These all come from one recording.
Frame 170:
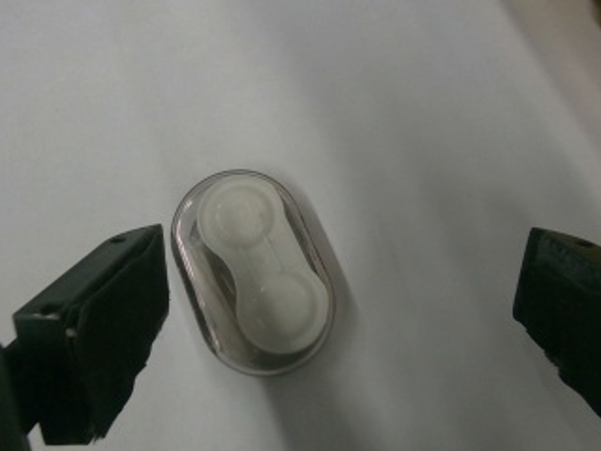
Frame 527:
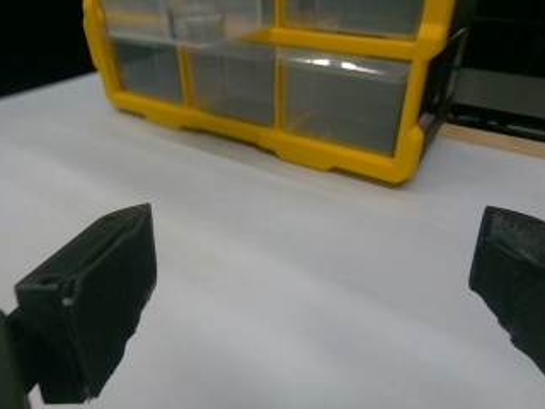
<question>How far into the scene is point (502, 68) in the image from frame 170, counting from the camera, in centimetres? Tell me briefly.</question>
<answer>15.3 centimetres or so.</answer>
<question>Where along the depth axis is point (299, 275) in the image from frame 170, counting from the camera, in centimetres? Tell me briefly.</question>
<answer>12.0 centimetres.</answer>
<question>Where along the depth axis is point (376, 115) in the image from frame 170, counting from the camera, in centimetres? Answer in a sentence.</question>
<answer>Its depth is about 15.0 centimetres.</answer>
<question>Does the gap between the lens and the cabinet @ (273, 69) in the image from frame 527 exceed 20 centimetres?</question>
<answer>yes</answer>
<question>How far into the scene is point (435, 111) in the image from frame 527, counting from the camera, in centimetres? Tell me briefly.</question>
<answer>Approximately 34.5 centimetres.</answer>
